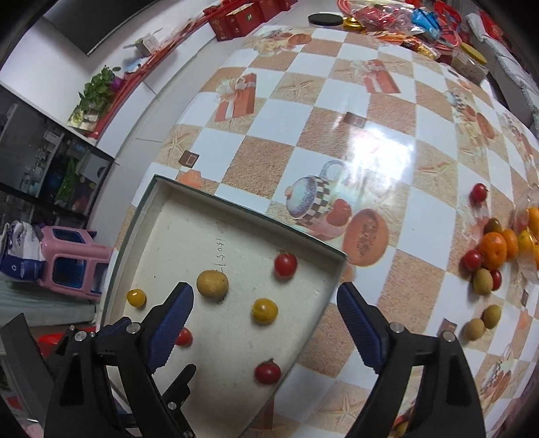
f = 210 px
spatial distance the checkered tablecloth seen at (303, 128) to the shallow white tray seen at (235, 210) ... 12.0 cm
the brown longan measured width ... 2.8 cm
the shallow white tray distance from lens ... 17.9 cm
